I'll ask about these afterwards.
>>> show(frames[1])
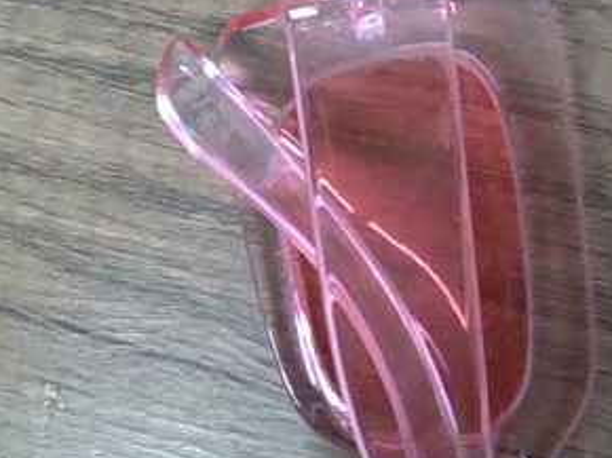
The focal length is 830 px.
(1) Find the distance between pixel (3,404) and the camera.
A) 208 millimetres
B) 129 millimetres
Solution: B
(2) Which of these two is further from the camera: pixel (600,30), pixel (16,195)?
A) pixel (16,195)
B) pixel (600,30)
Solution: A
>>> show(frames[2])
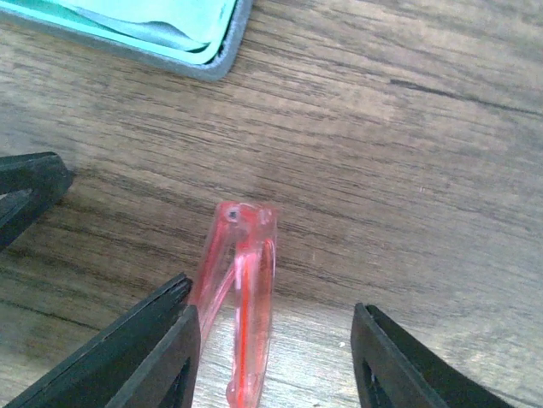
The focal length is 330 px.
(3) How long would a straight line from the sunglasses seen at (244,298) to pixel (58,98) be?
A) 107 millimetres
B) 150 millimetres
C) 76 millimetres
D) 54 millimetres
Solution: A
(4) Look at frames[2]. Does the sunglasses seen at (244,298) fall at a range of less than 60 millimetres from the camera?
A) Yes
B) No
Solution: B
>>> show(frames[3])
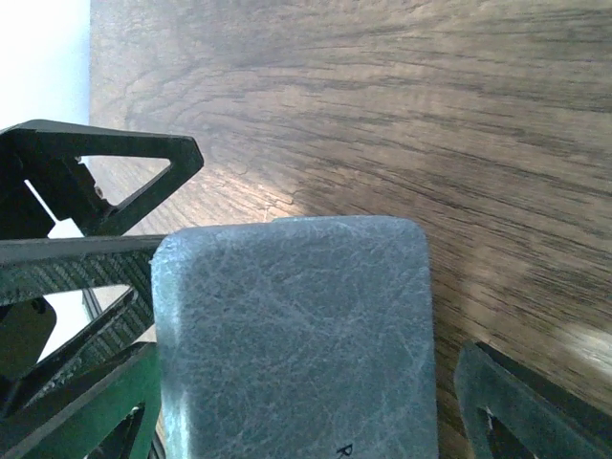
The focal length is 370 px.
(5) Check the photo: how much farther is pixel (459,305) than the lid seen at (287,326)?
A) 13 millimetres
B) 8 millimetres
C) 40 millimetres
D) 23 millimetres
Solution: C
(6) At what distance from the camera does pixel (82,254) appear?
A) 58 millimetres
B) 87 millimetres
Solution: B
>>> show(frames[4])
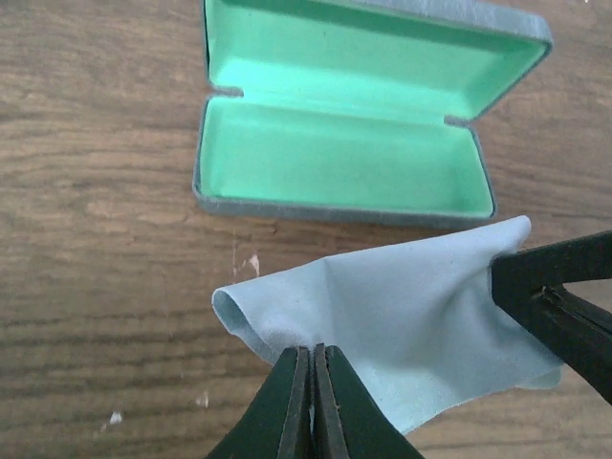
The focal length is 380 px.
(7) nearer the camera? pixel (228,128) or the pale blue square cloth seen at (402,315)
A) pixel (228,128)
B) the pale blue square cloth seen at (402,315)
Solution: B
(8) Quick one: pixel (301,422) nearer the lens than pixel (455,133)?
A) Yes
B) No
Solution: A
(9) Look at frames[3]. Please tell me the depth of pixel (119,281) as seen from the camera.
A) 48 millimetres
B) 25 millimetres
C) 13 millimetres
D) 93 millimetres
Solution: D
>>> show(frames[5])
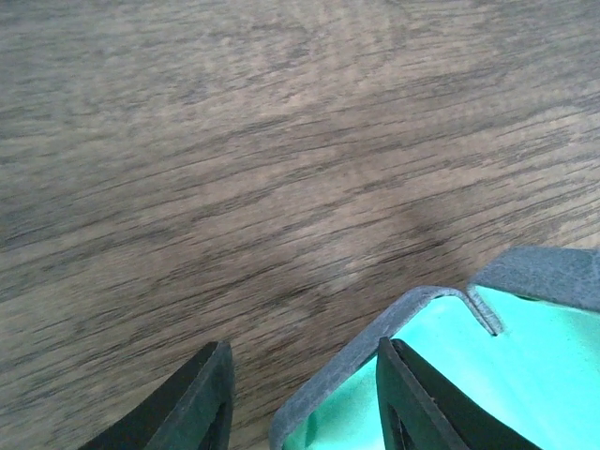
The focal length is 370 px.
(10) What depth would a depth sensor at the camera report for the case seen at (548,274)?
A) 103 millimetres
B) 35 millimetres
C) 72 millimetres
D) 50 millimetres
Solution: C
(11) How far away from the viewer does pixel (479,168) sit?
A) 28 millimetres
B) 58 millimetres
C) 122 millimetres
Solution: C
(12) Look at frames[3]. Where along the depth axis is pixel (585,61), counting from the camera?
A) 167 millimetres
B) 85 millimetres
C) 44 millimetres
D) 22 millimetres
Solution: B
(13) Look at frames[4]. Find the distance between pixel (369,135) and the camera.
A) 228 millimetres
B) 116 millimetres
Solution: A
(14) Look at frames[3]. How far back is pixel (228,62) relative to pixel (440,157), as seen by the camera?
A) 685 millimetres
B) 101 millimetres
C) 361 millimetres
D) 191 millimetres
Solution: B
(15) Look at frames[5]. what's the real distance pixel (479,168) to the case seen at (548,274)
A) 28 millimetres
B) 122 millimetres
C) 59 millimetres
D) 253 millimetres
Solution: C
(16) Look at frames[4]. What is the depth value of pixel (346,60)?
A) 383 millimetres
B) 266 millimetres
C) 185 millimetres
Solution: C
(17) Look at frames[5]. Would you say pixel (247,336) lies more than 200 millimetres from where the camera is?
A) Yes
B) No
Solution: B
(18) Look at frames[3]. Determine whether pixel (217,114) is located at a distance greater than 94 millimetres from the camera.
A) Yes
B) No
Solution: A
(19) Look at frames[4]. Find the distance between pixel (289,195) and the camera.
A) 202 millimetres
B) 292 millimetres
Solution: A
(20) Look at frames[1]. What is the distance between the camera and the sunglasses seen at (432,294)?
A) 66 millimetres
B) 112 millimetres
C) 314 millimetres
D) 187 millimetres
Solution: B
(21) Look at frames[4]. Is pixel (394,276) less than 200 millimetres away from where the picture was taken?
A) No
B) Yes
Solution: B
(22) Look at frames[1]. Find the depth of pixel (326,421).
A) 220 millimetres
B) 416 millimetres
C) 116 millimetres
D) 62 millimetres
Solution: C
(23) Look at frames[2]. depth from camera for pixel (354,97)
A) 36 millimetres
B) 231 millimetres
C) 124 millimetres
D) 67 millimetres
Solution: C
